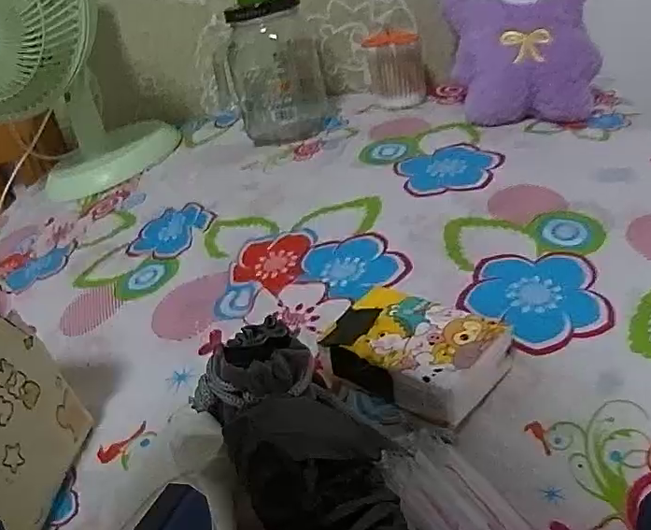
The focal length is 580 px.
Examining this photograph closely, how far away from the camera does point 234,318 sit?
327 mm

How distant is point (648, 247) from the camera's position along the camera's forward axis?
11.68 inches

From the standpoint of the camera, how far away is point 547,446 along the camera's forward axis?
8.10 inches

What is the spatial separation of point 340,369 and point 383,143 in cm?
29.2

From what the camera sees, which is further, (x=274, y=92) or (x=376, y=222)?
(x=274, y=92)

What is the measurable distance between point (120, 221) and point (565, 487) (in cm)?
43.0

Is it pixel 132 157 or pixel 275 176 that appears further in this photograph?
pixel 132 157

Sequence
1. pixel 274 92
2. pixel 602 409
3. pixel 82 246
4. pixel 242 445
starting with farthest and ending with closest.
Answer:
pixel 274 92, pixel 82 246, pixel 602 409, pixel 242 445

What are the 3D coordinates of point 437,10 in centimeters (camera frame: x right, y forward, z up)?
(11.3, 58.5, 28.3)

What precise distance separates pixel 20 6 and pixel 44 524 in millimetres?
431

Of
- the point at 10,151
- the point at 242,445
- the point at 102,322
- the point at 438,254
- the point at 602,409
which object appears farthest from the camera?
the point at 10,151

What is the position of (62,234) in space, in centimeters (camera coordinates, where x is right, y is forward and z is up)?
(-25.5, 51.5, 3.5)

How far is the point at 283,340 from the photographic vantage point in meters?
0.21

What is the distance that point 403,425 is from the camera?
22.6 cm

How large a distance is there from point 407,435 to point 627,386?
99 millimetres

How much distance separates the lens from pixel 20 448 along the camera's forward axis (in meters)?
0.22

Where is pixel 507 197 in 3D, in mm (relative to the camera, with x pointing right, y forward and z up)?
(122, 376, 47)

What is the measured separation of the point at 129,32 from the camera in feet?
2.18

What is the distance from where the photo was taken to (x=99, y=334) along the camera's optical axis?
13.79 inches

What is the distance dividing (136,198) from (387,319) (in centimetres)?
35.6

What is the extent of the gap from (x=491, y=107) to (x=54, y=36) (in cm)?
40.4

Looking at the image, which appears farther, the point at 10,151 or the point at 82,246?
the point at 10,151

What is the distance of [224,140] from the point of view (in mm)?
607
